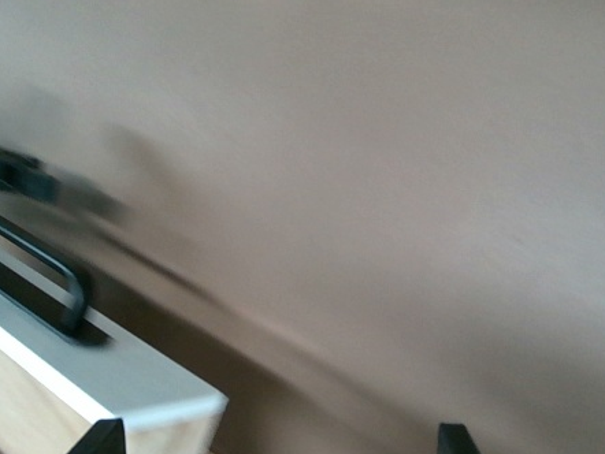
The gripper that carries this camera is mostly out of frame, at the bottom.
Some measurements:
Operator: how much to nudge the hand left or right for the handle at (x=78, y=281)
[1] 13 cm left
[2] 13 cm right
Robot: [1] 13 cm left
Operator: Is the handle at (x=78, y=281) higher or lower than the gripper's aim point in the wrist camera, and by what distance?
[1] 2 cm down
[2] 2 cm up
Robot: [2] 2 cm up
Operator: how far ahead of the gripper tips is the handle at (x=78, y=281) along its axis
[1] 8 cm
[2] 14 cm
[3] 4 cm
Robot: [2] 14 cm
